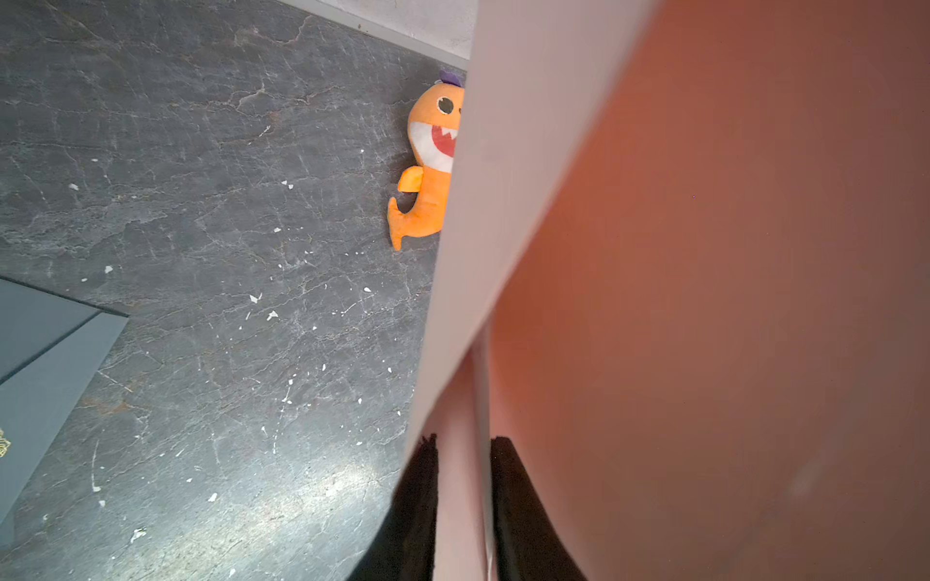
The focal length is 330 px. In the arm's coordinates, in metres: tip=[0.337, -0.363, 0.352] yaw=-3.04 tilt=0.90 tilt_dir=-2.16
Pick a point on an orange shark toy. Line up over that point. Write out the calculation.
Orange shark toy: pixel (431, 124)
Spot straight below the gripper: (269, 374)
Error right in the image ≈ 0.146 m
Error up in the image ≈ 0.299 m
Image right, in the arm's axes = (cos(yaw), sin(yaw)) = (cos(-3.04), sin(-3.04)) = (-0.995, -0.101)
Image up, in the arm's axes = (-sin(yaw), cos(yaw)) = (0.101, -0.995)
Move = error right × image right + error up × image up = 0.146 × (-0.995, -0.101) + 0.299 × (0.101, -0.995) = (-0.115, -0.312) m
New position = tip + move = (0.337, -0.363) + (-0.115, -0.312) = (0.222, -0.675) m
Length of the move = √((-0.115)² + (-0.312)²) = 0.333 m
Lined up before moving (within 0.02 m)? 0.333 ≥ 0.02, so no
